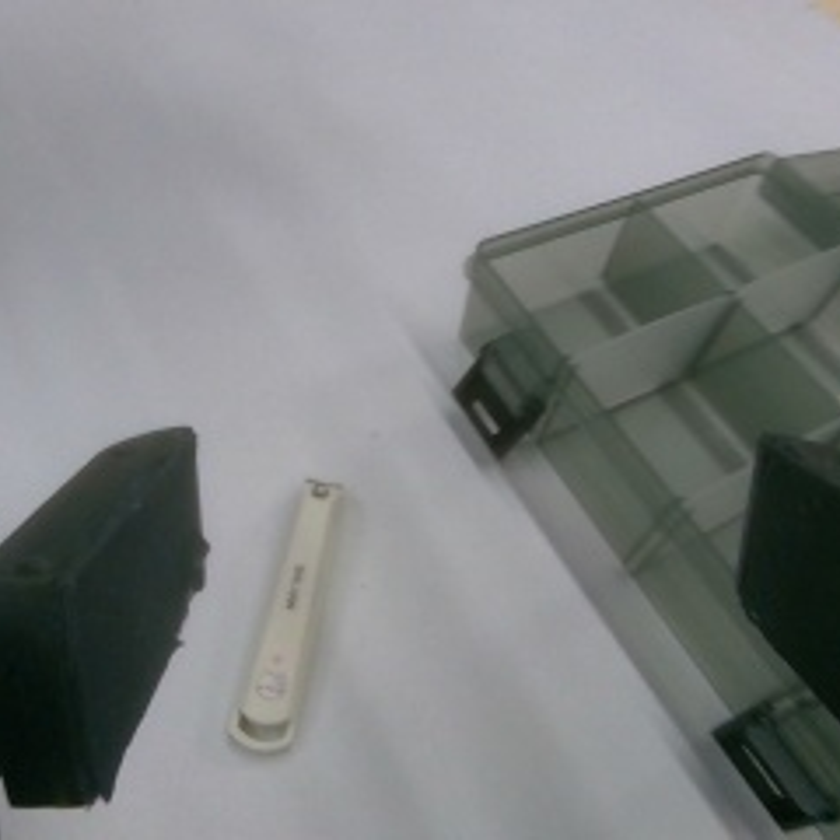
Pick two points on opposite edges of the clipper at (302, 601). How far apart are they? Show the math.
Actual span ≈ 7.0 cm
Opposite edges: (255, 751), (339, 484)
Span in the image = √((339 − 255)² + (751 − 484)²) = 280 px
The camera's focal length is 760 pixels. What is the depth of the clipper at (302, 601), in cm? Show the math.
Depth = focal length × actual span / span in the image = 760 × 7.0 / 280 = 19.0 cm
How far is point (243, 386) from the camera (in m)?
0.238
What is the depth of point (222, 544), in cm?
20.8
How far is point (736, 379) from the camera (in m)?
0.234
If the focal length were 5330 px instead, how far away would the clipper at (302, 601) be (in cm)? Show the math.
Depth = focal length × actual span / span in the image = 5330 × 7.0 / 280 = 133.2 cm
